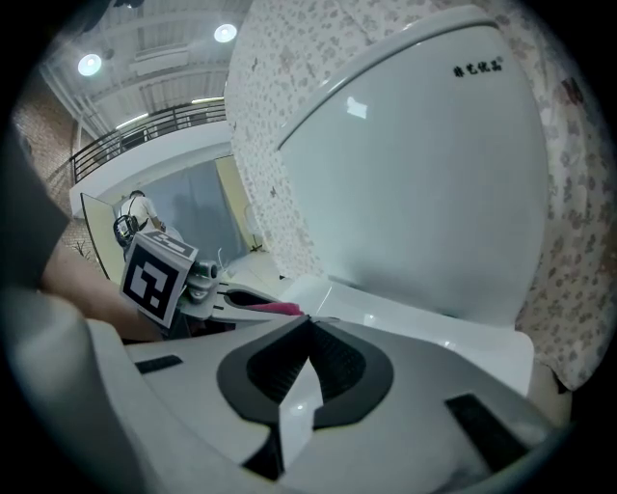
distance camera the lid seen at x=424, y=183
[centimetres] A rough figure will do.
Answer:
11 centimetres.
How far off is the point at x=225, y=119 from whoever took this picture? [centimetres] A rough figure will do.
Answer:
239 centimetres.
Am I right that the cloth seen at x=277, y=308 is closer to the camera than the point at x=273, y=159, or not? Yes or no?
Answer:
Yes.
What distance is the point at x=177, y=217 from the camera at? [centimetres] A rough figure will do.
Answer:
180 centimetres.
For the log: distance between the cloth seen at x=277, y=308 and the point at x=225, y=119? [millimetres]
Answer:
4106 millimetres.
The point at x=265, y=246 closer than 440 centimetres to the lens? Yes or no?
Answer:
Yes.
